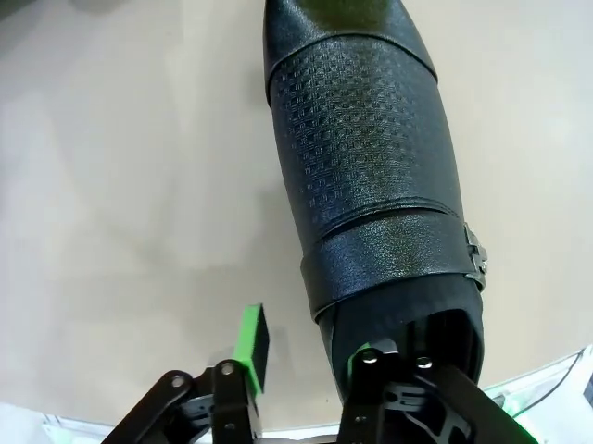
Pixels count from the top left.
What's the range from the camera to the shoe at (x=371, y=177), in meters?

0.115 m.

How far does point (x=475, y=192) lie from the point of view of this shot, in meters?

The depth is 0.190 m.

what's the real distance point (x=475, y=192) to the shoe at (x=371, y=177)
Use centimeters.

Straight line: 11.3 cm.

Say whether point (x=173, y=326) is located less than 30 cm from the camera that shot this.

yes

